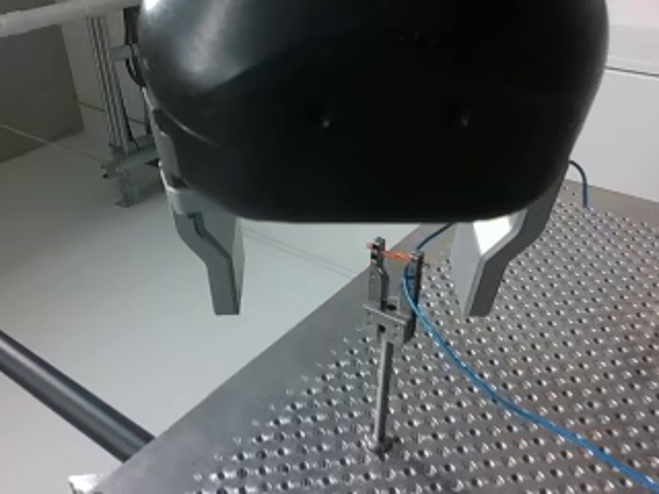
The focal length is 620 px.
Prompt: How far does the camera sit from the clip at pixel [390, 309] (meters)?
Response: 0.388m.

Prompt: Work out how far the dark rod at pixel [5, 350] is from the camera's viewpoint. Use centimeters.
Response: 56.3cm.

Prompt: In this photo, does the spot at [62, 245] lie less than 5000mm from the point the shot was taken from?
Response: Yep.

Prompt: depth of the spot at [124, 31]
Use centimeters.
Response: 202.8cm.

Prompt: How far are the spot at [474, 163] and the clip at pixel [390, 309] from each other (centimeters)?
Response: 30.5cm.

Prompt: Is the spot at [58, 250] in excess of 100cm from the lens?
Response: Yep.

